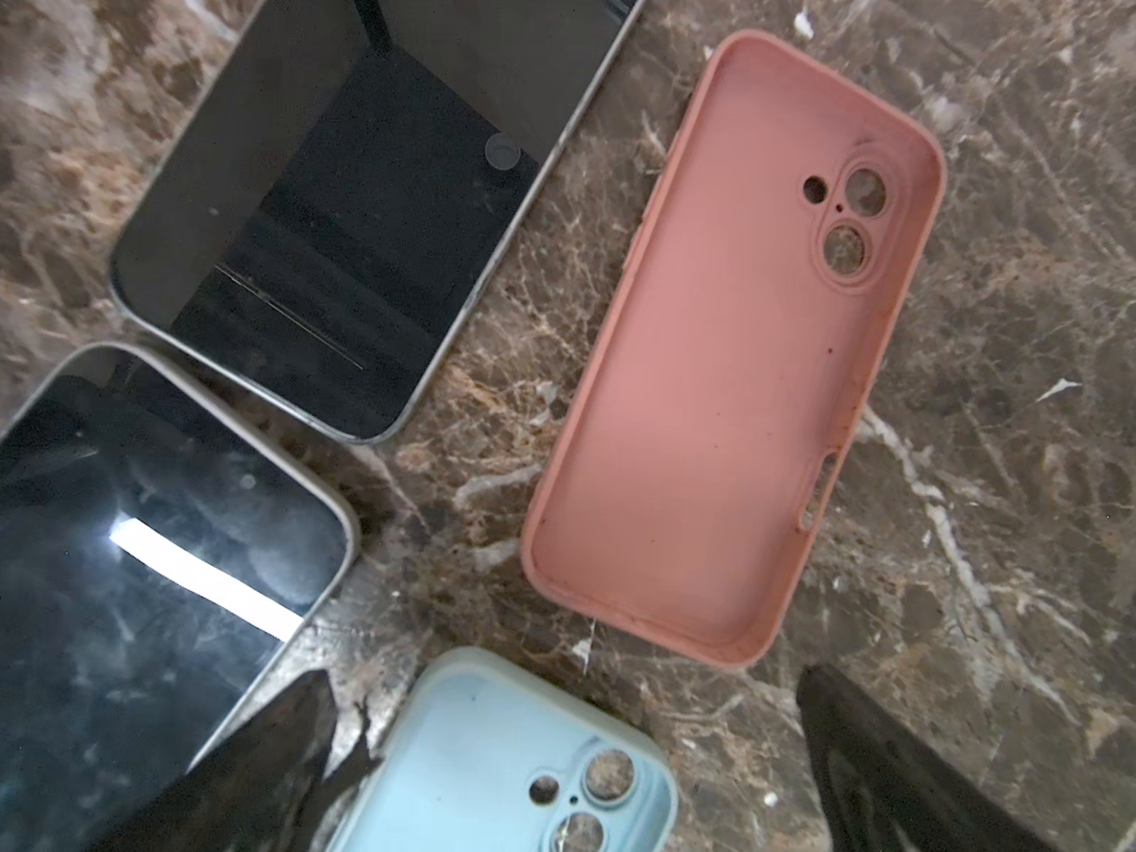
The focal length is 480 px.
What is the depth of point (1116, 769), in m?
0.16
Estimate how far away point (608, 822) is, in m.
0.13
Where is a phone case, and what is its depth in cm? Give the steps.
Pixel: (490, 750)
Edge pixels: (378, 749), (659, 749)
Span in the image = 659 − 378 = 281 px
Physical span ≈ 7.2 cm
Distance from the camera = focal length × physical span / span in the image = 480 × 7.2 / 281 = 12.3 cm
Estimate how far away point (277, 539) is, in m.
0.11
